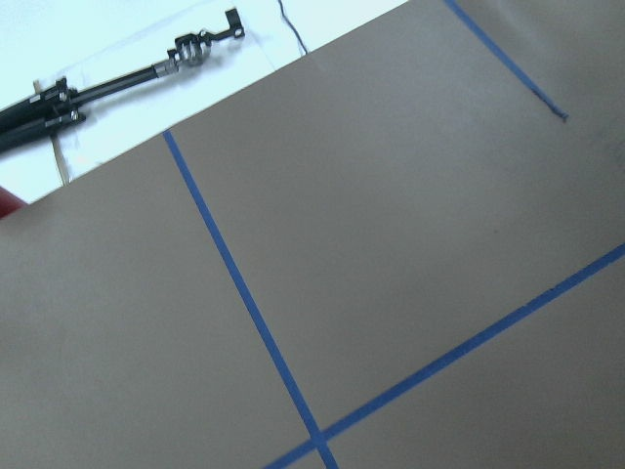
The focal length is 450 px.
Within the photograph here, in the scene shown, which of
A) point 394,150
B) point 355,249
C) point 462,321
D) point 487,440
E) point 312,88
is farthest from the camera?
point 312,88

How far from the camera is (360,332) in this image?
1.487 ft

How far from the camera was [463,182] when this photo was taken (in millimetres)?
499

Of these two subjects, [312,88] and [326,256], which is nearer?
[326,256]

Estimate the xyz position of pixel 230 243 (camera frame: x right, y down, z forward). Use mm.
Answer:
(-92, 7, 508)

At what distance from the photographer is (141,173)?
558 mm

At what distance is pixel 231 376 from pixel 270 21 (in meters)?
0.586

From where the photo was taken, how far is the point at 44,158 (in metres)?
0.706

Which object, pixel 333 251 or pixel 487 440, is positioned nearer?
pixel 487 440

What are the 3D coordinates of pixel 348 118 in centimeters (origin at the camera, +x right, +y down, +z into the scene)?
(4.2, -14.3, 54.9)

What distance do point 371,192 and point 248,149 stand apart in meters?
0.160

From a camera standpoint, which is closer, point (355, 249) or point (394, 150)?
point (355, 249)

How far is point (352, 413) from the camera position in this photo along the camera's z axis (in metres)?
0.427

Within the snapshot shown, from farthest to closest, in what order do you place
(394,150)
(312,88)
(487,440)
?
(312,88), (394,150), (487,440)

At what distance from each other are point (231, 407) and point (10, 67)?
2.424 ft

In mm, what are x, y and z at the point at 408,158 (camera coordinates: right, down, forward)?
(109, -89, 518)

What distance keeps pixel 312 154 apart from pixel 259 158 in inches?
2.55

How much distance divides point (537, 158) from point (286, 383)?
35.9 cm

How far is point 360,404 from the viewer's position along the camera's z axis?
42.9cm

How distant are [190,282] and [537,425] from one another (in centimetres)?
36.6

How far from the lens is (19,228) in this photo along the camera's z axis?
1.811ft

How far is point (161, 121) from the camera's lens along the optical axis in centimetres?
71.2

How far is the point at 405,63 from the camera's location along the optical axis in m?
0.568
